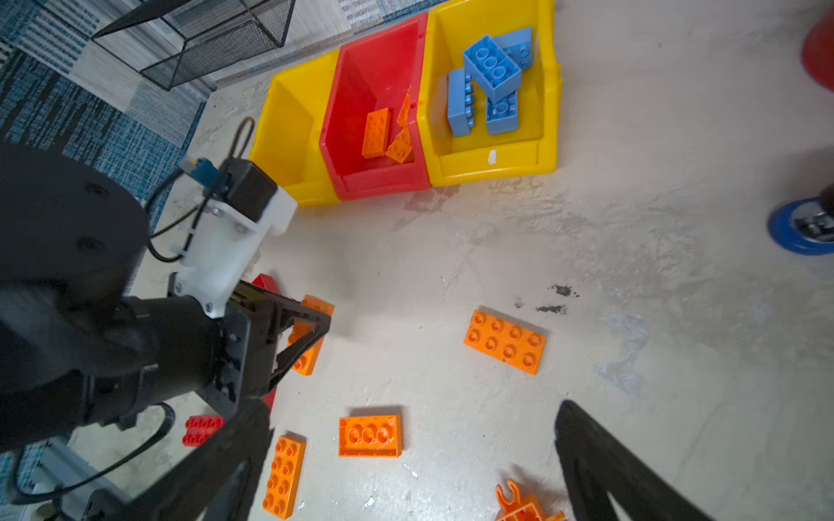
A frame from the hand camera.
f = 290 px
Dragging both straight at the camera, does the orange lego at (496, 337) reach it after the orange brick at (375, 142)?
no
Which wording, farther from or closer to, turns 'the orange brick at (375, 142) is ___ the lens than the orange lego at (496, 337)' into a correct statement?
farther from
